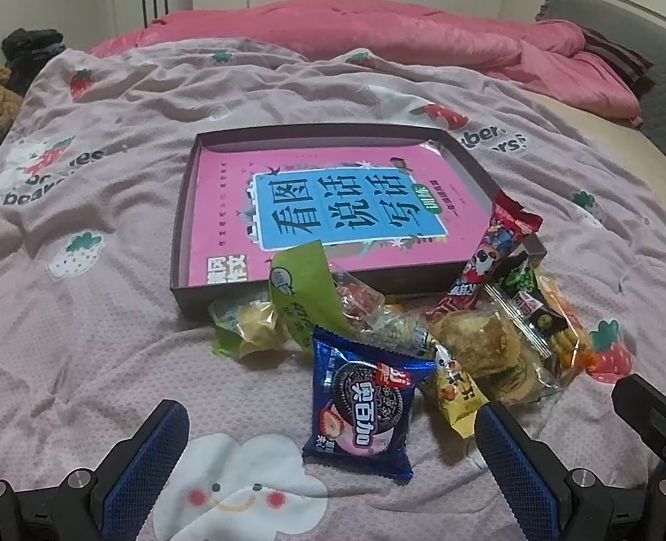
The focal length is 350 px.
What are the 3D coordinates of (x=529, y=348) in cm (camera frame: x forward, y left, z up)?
(19.1, -12.5, -4.7)

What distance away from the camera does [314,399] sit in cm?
17.6

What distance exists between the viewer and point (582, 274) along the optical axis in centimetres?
27.8

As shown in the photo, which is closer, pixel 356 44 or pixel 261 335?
pixel 261 335

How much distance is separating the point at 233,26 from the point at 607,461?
933mm

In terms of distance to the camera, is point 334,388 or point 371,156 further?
point 371,156

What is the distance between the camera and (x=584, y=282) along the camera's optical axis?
0.267m

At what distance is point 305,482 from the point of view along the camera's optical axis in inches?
6.41

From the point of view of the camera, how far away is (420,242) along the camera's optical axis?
30.0 cm

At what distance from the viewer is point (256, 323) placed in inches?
7.87

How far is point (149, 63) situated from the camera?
47.8 cm

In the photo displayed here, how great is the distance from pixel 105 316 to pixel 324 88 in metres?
0.433

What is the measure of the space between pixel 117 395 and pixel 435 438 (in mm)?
200

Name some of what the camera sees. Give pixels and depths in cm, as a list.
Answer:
- shallow dark tray (185, 234): 26.3 cm
- pink book (342, 200): 32.8 cm
- blue cookie packet (362, 409): 17.2 cm

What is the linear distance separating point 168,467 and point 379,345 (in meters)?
0.129

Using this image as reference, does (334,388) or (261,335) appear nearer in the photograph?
(334,388)

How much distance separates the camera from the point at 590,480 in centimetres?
5.5

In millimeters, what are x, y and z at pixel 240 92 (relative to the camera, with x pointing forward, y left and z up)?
(483, 144, 282)
